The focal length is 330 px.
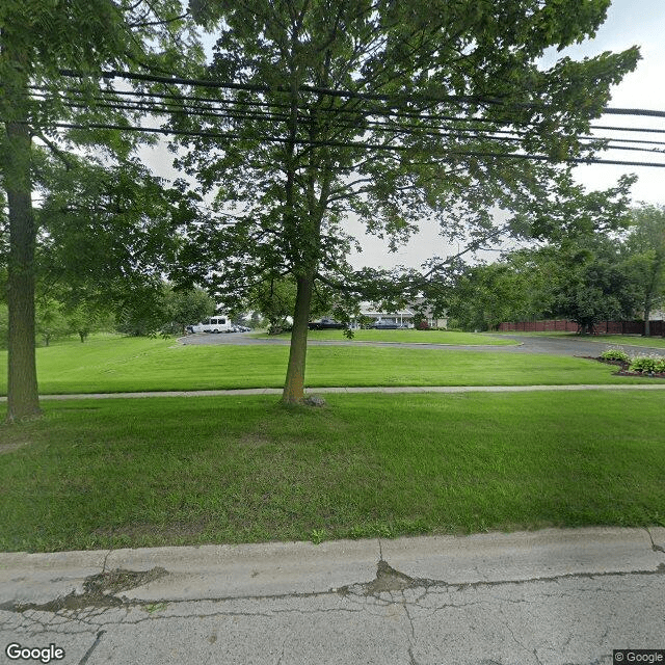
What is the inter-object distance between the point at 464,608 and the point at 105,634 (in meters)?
2.34

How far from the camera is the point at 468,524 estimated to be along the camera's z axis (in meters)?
3.08

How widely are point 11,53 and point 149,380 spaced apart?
34.1ft

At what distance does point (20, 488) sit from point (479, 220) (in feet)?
23.3

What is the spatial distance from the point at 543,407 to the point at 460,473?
4.18 m

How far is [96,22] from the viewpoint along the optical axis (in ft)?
8.77

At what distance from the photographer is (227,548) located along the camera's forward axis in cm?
277

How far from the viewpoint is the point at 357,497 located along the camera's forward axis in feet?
11.4

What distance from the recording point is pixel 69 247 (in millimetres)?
4535

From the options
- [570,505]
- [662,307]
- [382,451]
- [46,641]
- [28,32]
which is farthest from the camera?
[662,307]

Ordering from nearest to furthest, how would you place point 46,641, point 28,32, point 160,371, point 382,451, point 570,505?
point 46,641 → point 28,32 → point 570,505 → point 382,451 → point 160,371

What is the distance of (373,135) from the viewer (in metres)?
6.10

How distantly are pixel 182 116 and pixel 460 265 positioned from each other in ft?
17.1

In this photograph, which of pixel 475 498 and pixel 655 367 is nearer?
pixel 475 498

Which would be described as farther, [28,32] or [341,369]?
[341,369]

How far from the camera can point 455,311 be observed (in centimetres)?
595

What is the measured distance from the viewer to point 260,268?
212 inches

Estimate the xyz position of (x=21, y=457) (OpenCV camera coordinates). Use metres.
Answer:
(-4.10, 1.65, 4.38)

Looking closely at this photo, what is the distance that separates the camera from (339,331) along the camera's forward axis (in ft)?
112

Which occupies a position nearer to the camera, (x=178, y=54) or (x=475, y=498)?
(x=475, y=498)

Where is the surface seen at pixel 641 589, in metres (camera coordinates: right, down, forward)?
(2.27, 1.89, 2.44)

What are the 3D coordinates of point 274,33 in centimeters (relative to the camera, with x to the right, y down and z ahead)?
(-71, -368, 409)

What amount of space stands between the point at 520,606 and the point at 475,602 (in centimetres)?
30
